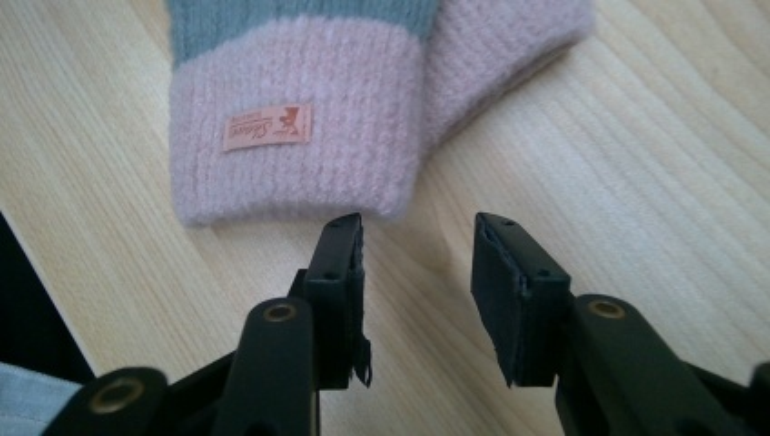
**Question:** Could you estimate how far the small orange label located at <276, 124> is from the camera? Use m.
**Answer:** Maybe 0.106 m.

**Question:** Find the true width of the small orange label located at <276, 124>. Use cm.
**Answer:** About 1.1 cm across.

